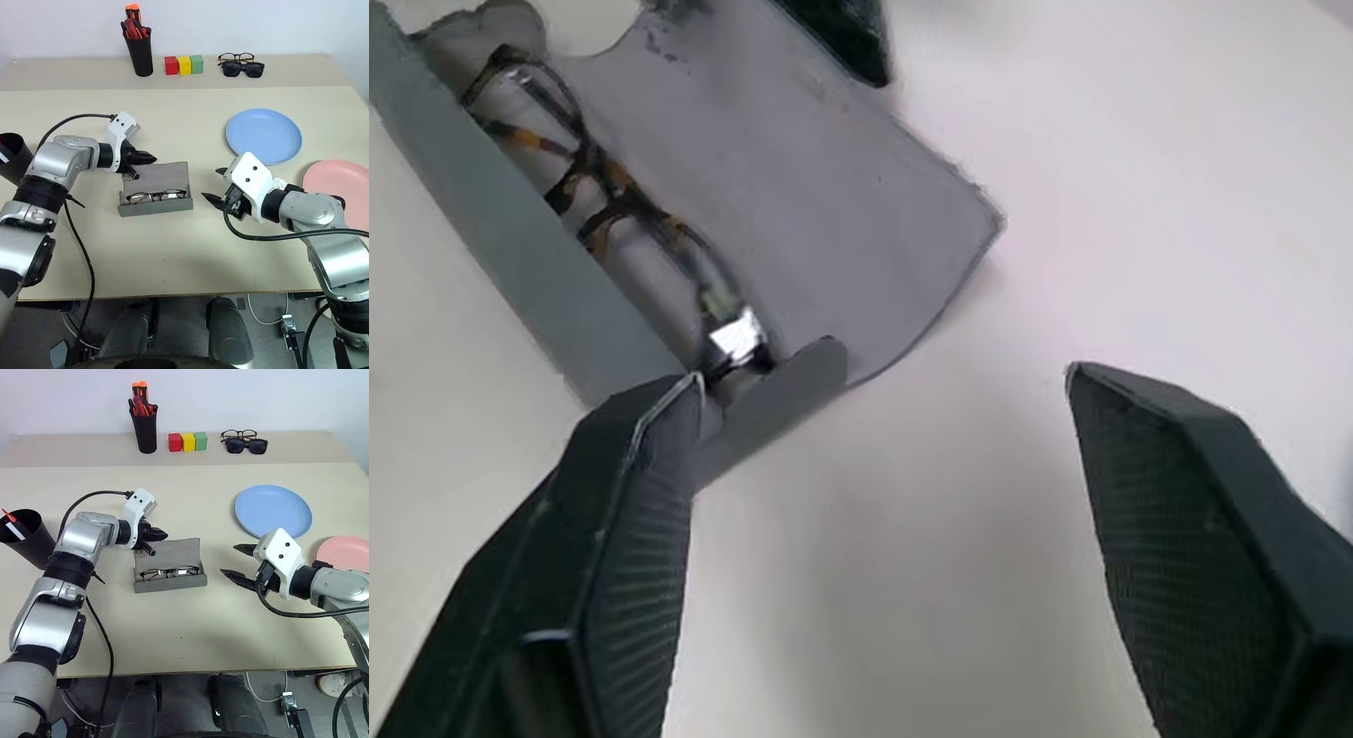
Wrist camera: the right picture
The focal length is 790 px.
the spot at pixel [758, 377] camera distance	187mm.
the spot at pixel [633, 491] camera distance	70mm.
the spot at pixel [912, 435] camera distance	211mm.
the spot at pixel [606, 255] camera distance	207mm.
the spot at pixel [913, 522] camera distance	196mm.
